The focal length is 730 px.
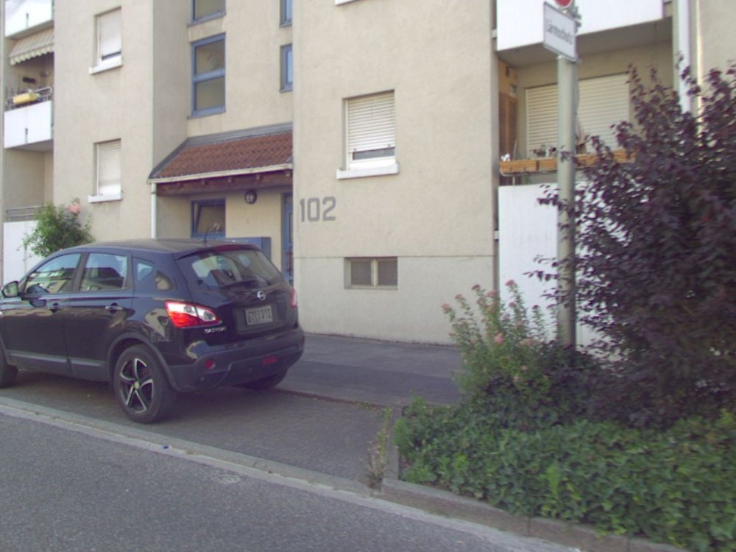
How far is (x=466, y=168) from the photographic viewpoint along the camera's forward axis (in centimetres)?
1055

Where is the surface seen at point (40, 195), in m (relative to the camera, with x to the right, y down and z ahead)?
(-8.59, -2.04, 18.28)

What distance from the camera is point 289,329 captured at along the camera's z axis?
6.85 meters

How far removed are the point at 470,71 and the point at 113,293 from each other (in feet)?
20.5

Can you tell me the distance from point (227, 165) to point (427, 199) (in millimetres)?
4170

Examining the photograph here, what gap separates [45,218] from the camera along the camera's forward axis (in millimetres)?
14955

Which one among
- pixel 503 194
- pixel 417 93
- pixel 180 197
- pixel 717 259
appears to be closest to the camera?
pixel 717 259

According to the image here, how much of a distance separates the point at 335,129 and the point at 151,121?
4.61m

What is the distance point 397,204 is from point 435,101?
1.56m

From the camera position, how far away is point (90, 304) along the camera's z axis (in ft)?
21.3

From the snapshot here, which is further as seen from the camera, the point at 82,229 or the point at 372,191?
the point at 82,229

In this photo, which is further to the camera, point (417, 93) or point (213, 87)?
point (213, 87)

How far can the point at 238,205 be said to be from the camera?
562 inches

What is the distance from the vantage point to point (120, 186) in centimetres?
1480

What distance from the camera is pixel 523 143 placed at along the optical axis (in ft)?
37.3

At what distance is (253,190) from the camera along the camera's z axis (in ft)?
46.0

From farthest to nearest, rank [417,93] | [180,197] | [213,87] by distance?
[213,87], [180,197], [417,93]

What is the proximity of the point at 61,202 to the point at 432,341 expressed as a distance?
9.63 metres

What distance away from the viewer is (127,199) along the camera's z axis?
48.0 ft

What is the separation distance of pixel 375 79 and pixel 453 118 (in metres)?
1.49

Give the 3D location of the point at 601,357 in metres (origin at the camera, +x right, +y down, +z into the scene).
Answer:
(1.72, 0.58, 5.82)

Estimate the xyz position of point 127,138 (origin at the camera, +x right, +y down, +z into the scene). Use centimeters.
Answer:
(-497, -276, 1459)

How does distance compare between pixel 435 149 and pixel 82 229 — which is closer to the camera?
pixel 435 149
